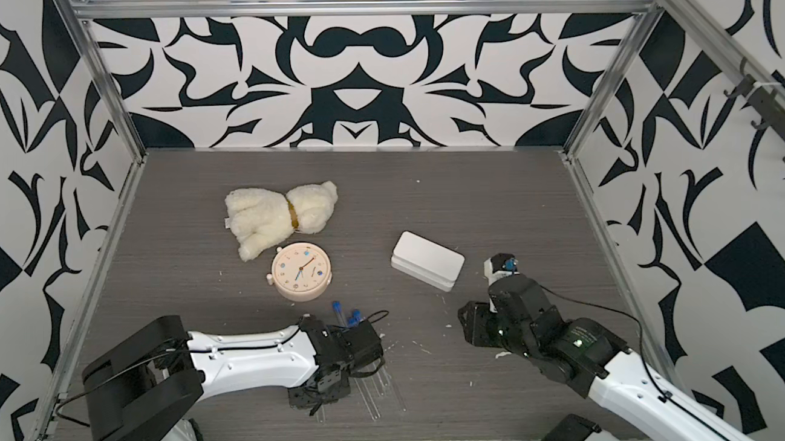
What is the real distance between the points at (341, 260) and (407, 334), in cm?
21.2
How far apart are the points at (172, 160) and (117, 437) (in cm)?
88.7
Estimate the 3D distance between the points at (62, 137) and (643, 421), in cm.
107.6
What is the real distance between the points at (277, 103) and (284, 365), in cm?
75.2
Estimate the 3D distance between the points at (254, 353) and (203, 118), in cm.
80.9
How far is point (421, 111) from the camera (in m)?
1.188
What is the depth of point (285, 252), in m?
0.997
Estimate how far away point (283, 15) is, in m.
0.985
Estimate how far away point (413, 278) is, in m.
0.985
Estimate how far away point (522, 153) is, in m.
1.249
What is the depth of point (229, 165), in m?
1.240
